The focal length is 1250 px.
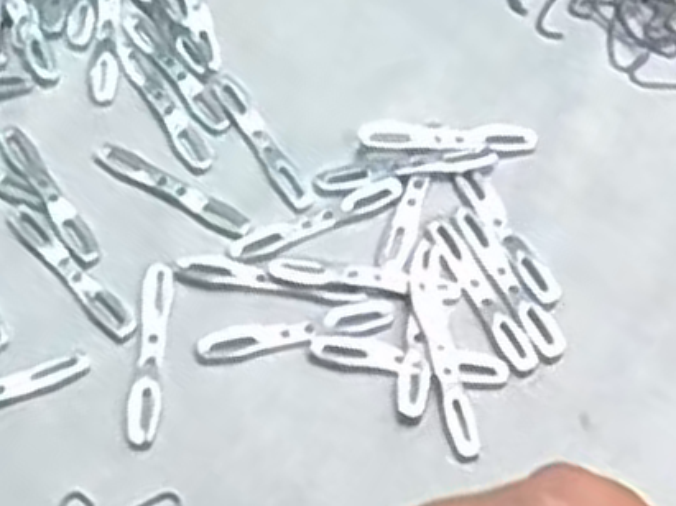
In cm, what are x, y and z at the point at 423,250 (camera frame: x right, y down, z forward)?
(3.2, -0.1, 45.9)

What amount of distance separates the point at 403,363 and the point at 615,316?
3.11 inches

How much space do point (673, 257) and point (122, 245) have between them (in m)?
0.205

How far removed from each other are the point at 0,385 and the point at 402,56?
8.04 inches

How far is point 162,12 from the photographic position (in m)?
0.520

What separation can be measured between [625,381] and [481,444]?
5.6 cm

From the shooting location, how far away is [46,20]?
0.520 meters

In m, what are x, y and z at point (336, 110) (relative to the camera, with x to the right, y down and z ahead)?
(-0.001, -0.056, 0.493)

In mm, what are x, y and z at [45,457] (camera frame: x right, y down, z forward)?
(-97, 68, 422)

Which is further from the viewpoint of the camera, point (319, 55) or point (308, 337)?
point (319, 55)

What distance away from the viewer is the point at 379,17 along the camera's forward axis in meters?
0.521

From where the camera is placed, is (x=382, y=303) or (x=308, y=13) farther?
(x=308, y=13)

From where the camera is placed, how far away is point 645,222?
1.537 ft

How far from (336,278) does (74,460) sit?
111 mm

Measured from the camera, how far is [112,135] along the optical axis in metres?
0.490

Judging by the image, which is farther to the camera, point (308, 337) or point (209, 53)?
point (209, 53)

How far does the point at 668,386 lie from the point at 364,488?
0.368ft

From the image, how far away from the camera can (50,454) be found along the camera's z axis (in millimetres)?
423

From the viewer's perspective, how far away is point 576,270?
1.489 feet

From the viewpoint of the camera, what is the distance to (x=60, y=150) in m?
0.486

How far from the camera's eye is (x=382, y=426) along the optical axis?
42.6 centimetres
